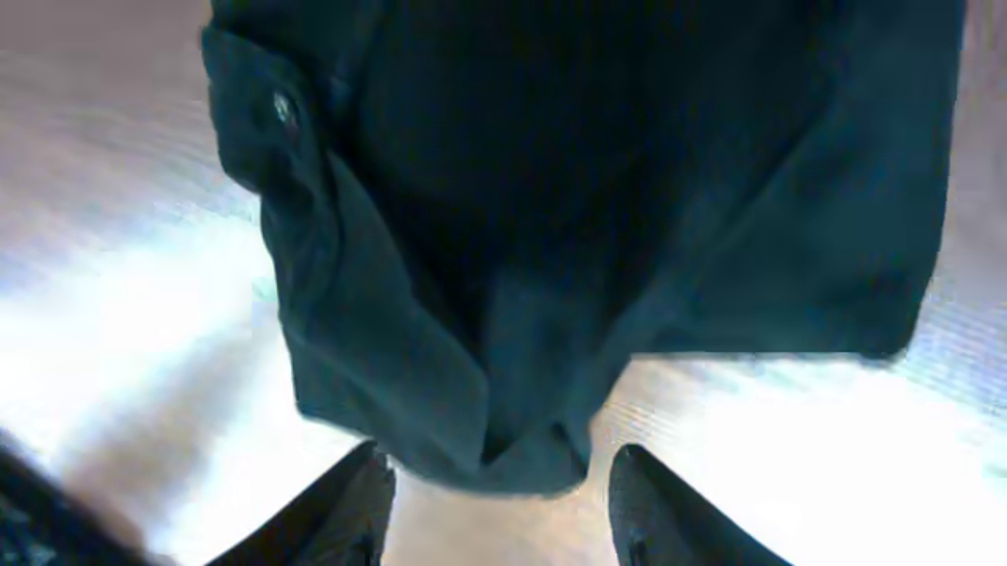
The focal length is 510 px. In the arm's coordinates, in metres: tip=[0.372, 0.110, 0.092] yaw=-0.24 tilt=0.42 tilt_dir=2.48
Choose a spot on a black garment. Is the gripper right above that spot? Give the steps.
Black garment: at (586, 181)
Spot straight below the gripper: (595, 327)
Error right in the picture ~ -0.007 m
Error up in the picture ~ 0.048 m
Picture right, in the arm's axes = (cos(yaw), sin(yaw)) = (cos(-0.24), sin(-0.24)) = (0.971, -0.238)
Picture up, in the arm's axes = (-sin(yaw), cos(yaw)) = (0.238, 0.971)
Move = error right * picture right + error up * picture up = -0.007 * (0.971, -0.238) + 0.048 * (0.238, 0.971) = (0.005, 0.048) m
New position = tip + move = (0.372, 0.110) + (0.005, 0.048) = (0.377, 0.158) m
Length of the move = sqrt(0.005**2 + 0.048**2) = 0.048 m
Lined up (within 0.02 m)? 0.048 >= 0.02, so no
